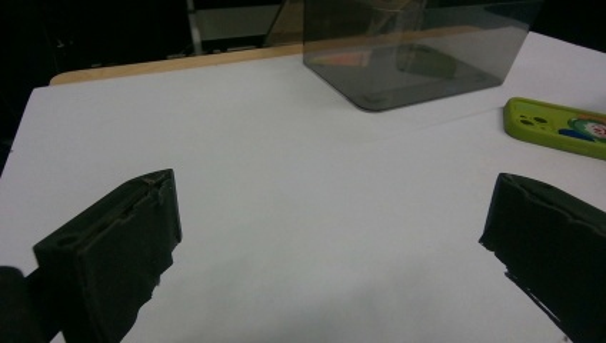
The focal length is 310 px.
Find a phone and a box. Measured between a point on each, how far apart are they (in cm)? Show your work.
Phone: pixel (562, 127), depth ≈ 29.6 cm
Box: pixel (402, 53), depth ≈ 28.7 cm
Gap in the image plane ≈ 17.2 cm
Depth gap = 29.6 - 28.7 = 0.9 cm
Total distance = √(gap in the image plane² + depth gap²) = √(17.2² + 0.9²) = 17.2 cm
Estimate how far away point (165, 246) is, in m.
0.079
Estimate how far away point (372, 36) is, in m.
0.281
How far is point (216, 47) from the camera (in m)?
1.635
